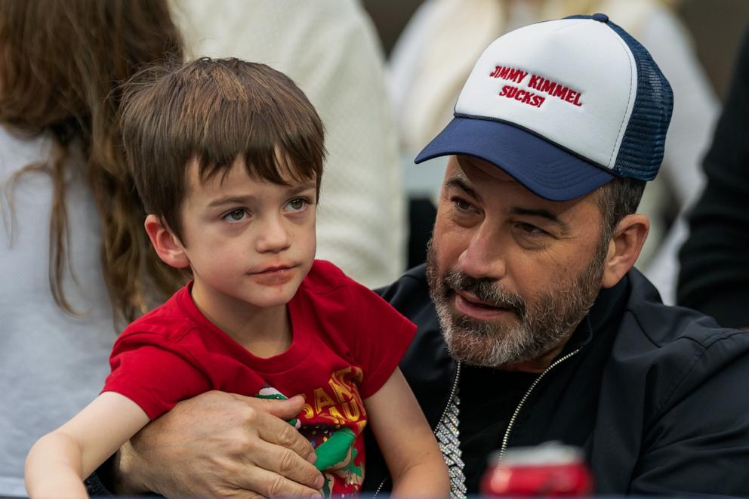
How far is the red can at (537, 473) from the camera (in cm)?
196.2
